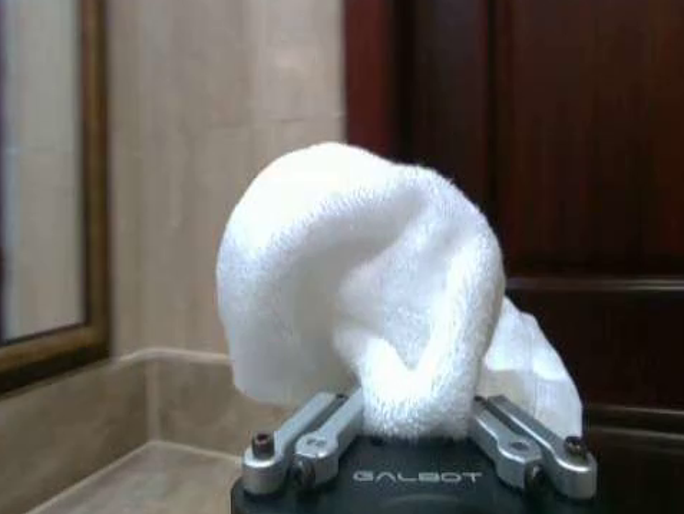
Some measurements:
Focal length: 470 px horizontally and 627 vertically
camera depth of the towel seen at <366, 280>: 17.4 centimetres
camera depth of the point at <39, 2>: 96.2 centimetres
camera depth of the point at <217, 461>: 77.5 centimetres
camera depth of the point at <184, 6>: 83.5 centimetres
camera depth of the point at <617, 59>: 63.2 centimetres
